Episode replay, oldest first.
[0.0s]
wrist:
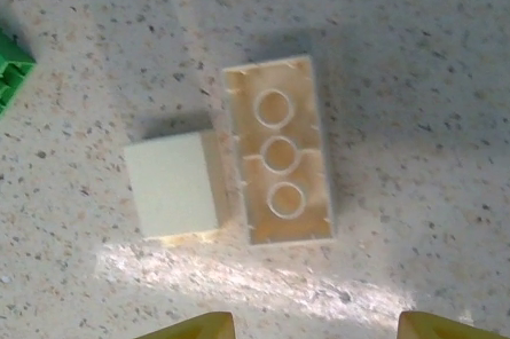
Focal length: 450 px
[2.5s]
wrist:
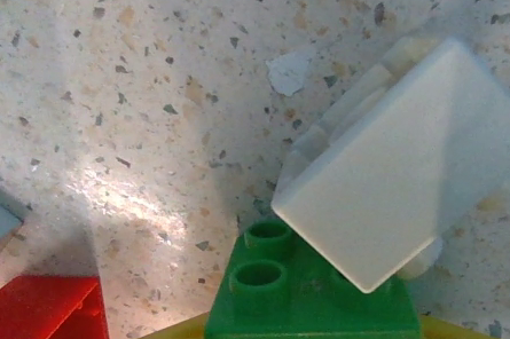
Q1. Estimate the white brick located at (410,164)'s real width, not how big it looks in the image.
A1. About 3.1 centimeters

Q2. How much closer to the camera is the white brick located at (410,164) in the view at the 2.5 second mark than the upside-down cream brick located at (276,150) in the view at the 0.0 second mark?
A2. 9.8 centimeters

